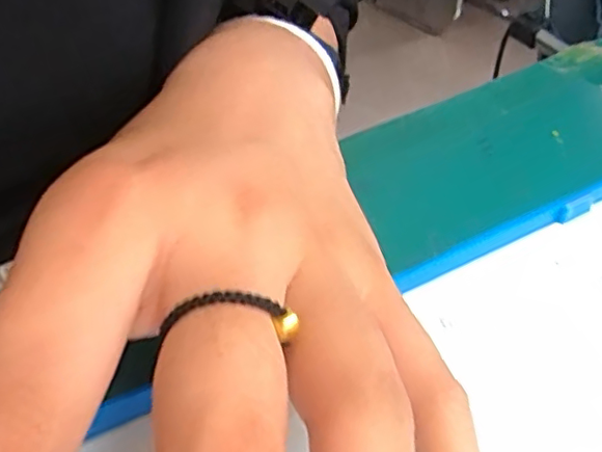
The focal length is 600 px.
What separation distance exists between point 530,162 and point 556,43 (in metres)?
0.36

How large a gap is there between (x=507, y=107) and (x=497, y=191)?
0.06m

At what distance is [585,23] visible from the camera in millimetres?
739

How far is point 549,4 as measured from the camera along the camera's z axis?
2.359 ft

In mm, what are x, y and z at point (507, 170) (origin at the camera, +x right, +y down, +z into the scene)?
(157, -41, 439)

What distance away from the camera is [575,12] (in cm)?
72.5

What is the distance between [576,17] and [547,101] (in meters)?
0.42

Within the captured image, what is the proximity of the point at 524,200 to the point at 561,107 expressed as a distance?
2.97 inches

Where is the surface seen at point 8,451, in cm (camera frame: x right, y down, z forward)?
(-3.7, 3.0, 8.3)

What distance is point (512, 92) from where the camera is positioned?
0.42 m

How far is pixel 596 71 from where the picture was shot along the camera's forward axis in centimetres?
35.0

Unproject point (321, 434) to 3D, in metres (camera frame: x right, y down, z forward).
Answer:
(0.003, 0.031, 0.089)

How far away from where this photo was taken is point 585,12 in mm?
741

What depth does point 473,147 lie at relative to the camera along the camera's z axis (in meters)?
0.46

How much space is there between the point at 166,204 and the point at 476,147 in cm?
38.9

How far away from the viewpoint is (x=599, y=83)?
0.34 m

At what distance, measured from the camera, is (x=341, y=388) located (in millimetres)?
91
